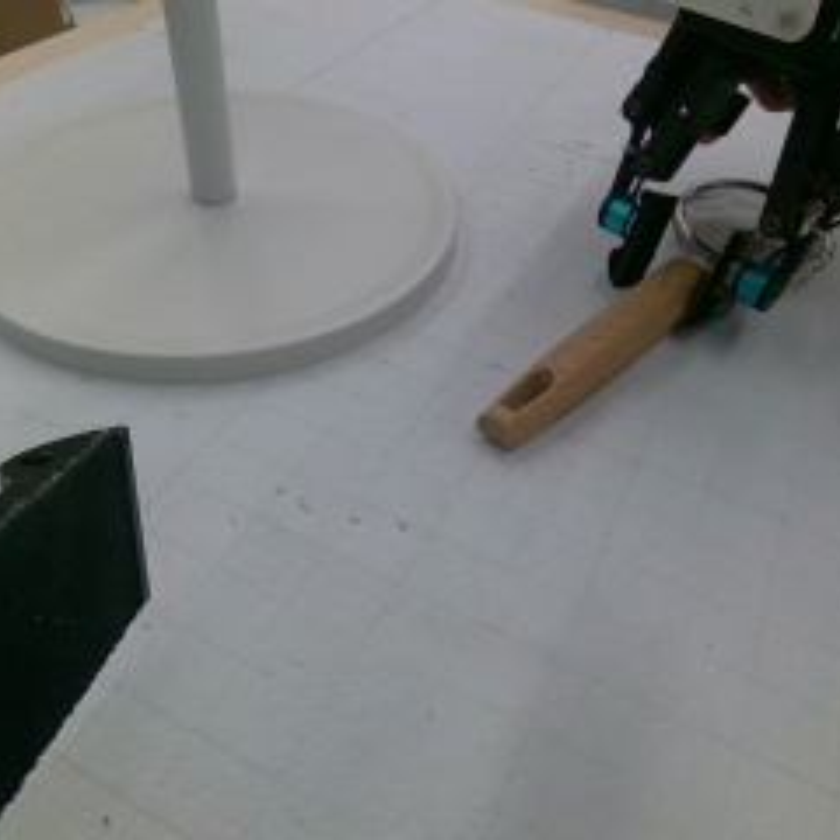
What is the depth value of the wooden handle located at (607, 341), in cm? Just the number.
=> 27.0
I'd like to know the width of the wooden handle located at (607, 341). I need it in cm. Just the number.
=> 2.1
